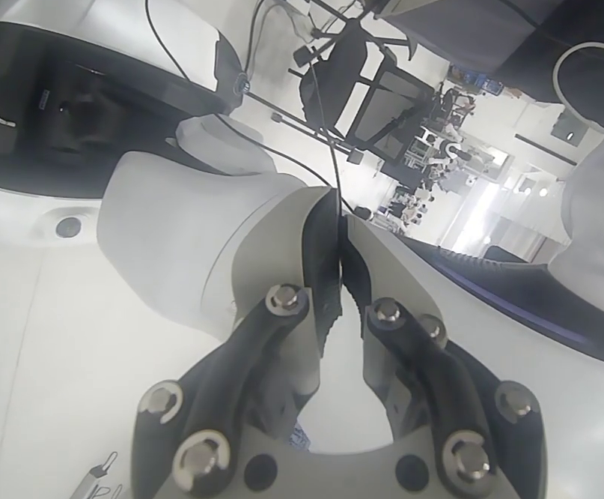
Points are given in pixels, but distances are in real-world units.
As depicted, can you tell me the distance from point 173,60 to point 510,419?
2.820ft

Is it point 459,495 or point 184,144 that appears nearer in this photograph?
point 459,495

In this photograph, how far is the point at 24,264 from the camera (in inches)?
46.65

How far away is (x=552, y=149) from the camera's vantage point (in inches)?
148.27

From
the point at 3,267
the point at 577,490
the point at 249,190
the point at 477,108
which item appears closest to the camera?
the point at 577,490

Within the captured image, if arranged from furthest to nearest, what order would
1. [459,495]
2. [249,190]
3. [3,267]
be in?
[3,267], [249,190], [459,495]

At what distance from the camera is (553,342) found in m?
0.235

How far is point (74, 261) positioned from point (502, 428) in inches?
60.50

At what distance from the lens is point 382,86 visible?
74.74 inches

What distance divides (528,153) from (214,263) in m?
4.578

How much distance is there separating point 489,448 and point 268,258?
71 mm

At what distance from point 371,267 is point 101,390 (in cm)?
220.8

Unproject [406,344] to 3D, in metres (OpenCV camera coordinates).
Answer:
(0.024, 0.022, 0.082)

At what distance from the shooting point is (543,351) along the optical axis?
234 millimetres

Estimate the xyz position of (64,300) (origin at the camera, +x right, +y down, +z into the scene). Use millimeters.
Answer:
(-875, 185, 1409)

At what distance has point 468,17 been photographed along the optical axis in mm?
394

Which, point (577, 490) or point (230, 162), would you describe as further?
point (230, 162)

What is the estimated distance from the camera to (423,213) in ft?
13.139

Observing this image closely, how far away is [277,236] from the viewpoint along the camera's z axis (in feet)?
0.362

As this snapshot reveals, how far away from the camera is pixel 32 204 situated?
73.0 centimetres

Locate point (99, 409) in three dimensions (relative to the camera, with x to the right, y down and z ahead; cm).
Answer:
(-105.2, 83.3, 200.0)

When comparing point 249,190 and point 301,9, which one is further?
point 301,9

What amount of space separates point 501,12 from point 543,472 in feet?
1.569
